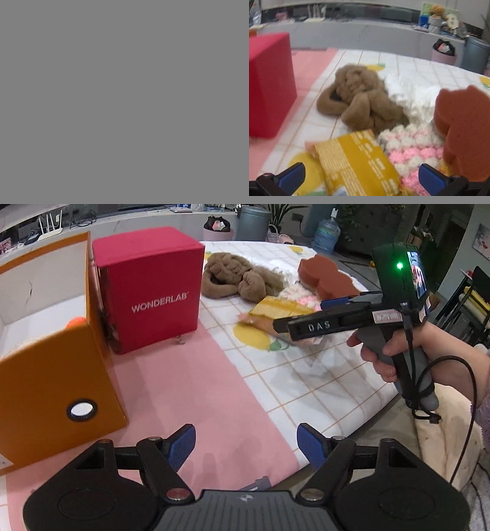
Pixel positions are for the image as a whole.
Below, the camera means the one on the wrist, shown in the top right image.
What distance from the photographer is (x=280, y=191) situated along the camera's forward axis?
6.8 centimetres

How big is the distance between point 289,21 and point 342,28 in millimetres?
629

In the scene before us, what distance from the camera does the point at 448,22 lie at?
4.982 feet

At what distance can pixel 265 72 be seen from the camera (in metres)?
0.18

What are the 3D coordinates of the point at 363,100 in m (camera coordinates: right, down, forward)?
(-0.008, 0.003, 0.221)

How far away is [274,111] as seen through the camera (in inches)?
8.34

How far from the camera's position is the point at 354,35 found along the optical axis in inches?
61.38

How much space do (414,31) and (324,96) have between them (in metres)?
1.43

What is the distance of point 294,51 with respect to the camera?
0.48 m

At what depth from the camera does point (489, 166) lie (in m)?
0.13

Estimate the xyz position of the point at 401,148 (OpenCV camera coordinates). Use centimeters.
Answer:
(3.5, 5.3, 18.2)

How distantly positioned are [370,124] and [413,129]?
53 mm

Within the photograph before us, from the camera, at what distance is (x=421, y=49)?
1548mm

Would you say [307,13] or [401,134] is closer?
[401,134]

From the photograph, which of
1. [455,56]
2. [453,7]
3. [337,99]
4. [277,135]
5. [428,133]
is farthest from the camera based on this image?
[453,7]

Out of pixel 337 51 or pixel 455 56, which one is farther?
pixel 455 56

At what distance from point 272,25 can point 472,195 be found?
2.02 meters

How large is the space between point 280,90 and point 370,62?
0.842ft

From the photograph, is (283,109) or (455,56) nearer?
(283,109)

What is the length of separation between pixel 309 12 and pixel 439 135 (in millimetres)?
1886

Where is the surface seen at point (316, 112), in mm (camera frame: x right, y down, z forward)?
(-82, 21, 265)

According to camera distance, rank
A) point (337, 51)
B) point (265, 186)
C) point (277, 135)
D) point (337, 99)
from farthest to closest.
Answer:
1. point (337, 51)
2. point (337, 99)
3. point (277, 135)
4. point (265, 186)

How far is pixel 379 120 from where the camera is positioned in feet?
0.72
